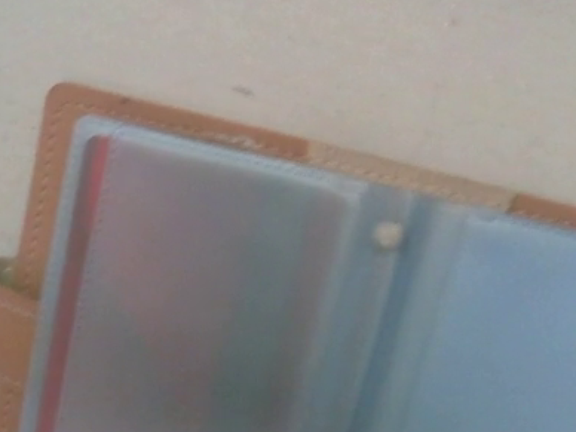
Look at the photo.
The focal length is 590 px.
Between the open holder at (496, 340) and the red card at (61, 331), how far is it?
A. 9.1 cm
B. 16.6 cm
A
Find the depth of the spot at (352, 361).
A. 12.2 cm
B. 6.0 cm
A
If you stretched a string from the spot at (149, 236) straight to the spot at (183, 101), how long would it be?
A. 3.1 cm
B. 2.0 cm
A
